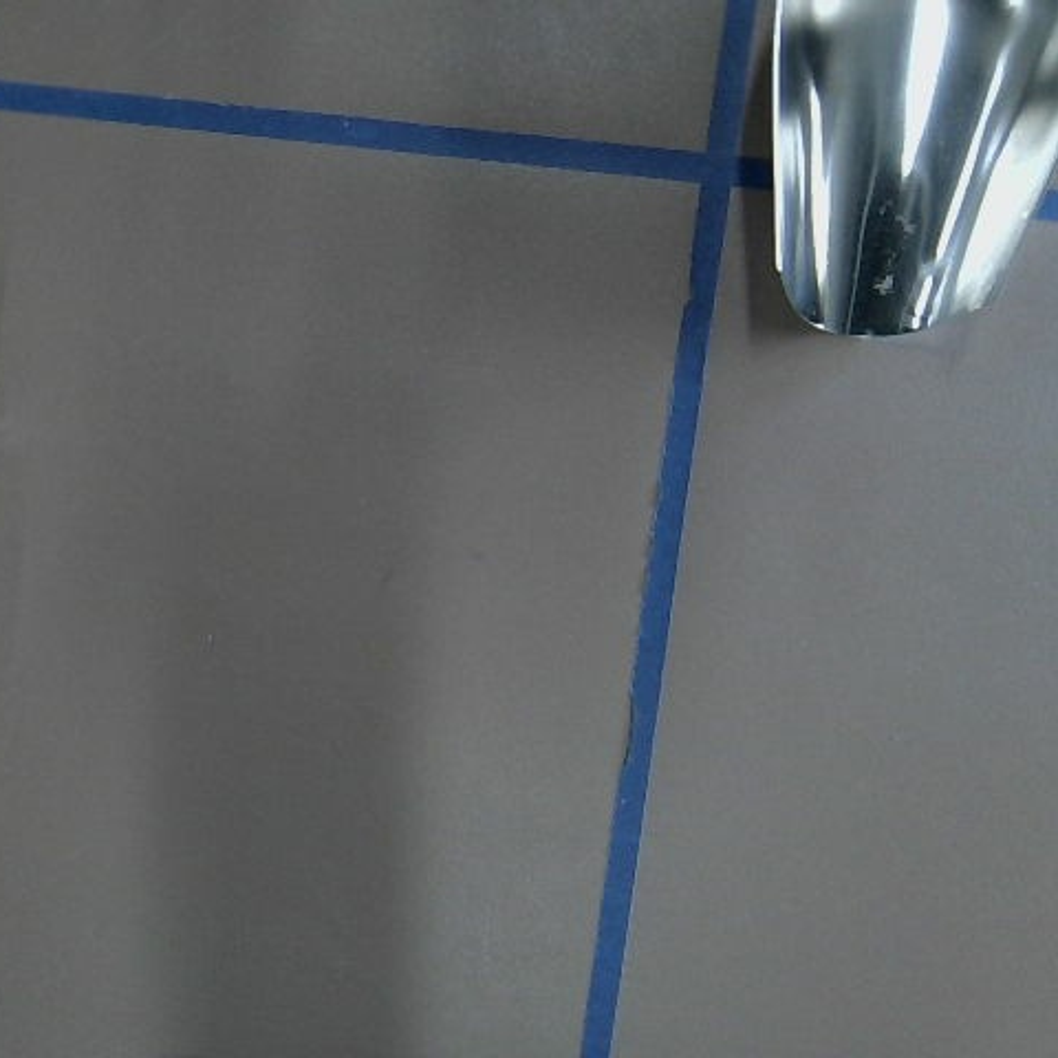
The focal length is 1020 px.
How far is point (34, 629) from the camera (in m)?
0.373
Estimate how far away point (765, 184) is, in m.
0.351
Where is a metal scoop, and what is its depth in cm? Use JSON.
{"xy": [880, 164], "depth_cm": 33.1}
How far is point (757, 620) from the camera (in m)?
0.358
